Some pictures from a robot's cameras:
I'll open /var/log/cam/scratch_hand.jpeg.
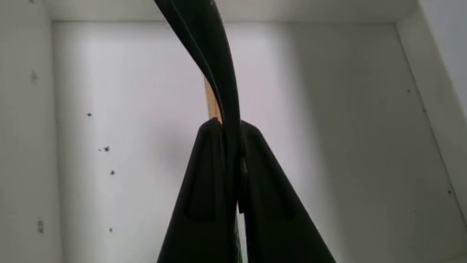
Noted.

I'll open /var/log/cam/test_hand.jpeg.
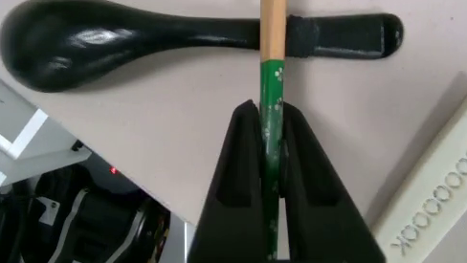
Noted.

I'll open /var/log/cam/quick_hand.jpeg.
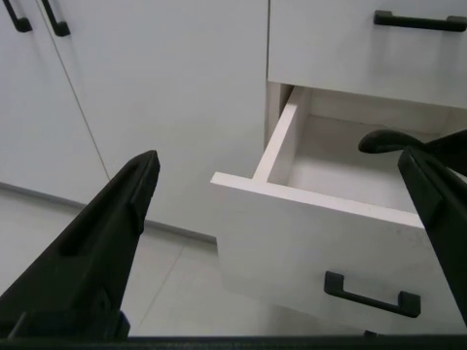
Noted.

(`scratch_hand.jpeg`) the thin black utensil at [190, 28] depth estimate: 9 cm
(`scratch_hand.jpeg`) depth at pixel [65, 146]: 24 cm
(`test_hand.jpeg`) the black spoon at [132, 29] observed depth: 11 cm
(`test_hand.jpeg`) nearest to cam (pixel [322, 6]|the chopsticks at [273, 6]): The chopsticks at [273, 6]
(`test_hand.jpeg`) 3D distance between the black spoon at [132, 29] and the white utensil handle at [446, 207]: 15 cm
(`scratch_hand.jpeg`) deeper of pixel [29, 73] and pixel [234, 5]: Pixel [234, 5]
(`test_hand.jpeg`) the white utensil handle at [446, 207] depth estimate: 13 cm
